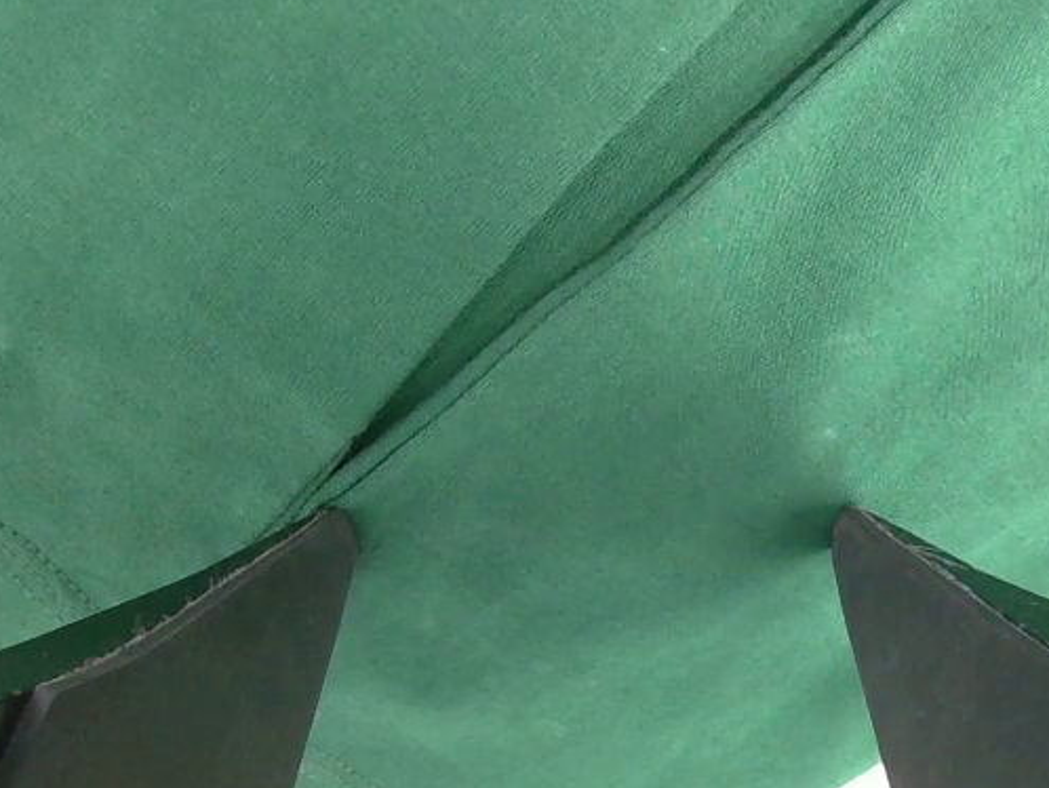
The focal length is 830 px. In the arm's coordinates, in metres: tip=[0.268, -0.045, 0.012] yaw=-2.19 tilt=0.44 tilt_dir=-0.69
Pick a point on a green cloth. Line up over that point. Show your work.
Green cloth: at (588, 251)
Going straight down, the gripper lands at: (587, 529)
Offset right in the image: about 0.001 m
Offset up in the image: about 0.051 m
Image right, in the arm's axes = (cos(yaw), sin(yaw)) = (cos(-2.19), sin(-2.19)) = (-0.580, -0.814)
Image up, in the arm's axes = (-sin(yaw), cos(yaw)) = (0.814, -0.580)
Move = offset right * image right + offset up * image up = 0.001 * (-0.580, -0.814) + 0.051 * (0.814, -0.580) = (0.041, -0.030) m
Target = tip + move = (0.268, -0.045) + (0.041, -0.030) = (0.309, -0.075) m
Distance to move = sqrt(0.041^2 + (-0.030)^2) = 0.051 m
Lined up before moving (within 0.02 m)? 0.051 >= 0.02, so no
